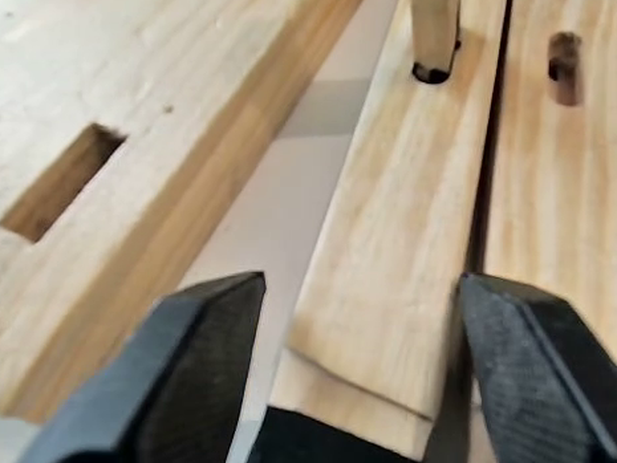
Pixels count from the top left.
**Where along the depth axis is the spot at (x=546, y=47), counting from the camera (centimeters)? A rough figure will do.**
Estimated at 13 cm.

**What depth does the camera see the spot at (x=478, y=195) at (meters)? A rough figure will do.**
0.11 m or so.

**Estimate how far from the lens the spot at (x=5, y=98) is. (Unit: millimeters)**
Looks like 138 mm.

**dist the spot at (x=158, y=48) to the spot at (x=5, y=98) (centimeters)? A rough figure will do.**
Approximately 5 cm.

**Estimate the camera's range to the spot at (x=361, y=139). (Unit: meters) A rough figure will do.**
I'd estimate 0.11 m.

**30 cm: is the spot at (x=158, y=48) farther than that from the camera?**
No

